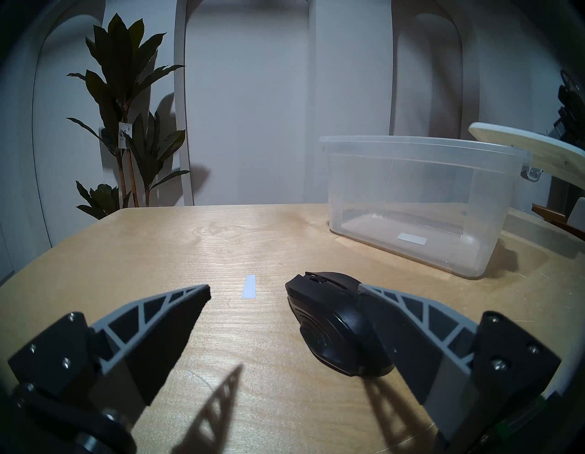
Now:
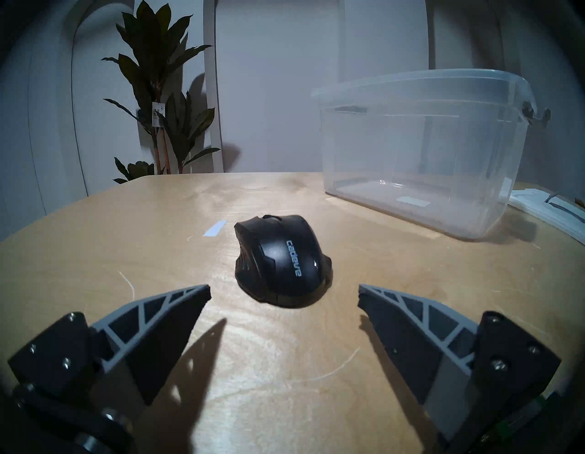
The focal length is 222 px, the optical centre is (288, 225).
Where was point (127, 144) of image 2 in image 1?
[88, 165]
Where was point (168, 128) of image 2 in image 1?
[135, 149]
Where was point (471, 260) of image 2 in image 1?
[482, 298]
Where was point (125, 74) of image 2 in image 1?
[92, 92]
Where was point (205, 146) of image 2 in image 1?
[173, 168]
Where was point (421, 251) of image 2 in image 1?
[445, 295]
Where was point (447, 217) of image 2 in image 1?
[456, 260]
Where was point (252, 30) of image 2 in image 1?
[222, 51]
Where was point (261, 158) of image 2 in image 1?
[231, 180]
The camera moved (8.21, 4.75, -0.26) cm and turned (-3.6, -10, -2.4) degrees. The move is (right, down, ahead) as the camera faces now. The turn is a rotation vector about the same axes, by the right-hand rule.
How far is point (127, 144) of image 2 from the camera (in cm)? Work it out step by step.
In image 1: (88, 165)
Lens distortion: too large to triangulate
Depth by eye ≈ 152.5 cm
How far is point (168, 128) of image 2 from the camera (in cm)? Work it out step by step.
In image 1: (135, 149)
Lens distortion: too large to triangulate
Depth by eye ≈ 110.4 cm
